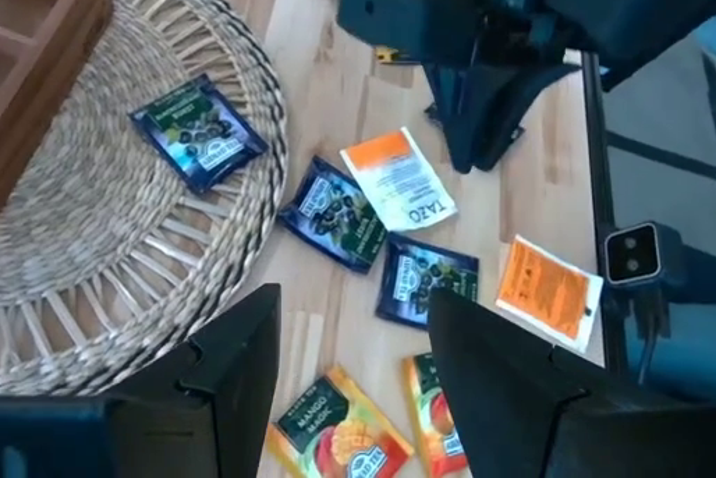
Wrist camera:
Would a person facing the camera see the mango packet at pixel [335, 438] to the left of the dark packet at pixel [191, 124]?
Yes
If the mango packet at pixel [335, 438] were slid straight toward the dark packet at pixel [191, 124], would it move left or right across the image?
Left
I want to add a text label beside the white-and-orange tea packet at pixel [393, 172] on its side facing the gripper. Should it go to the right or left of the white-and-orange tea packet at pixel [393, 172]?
Left
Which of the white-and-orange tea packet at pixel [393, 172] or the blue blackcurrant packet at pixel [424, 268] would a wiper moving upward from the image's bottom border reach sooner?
The blue blackcurrant packet
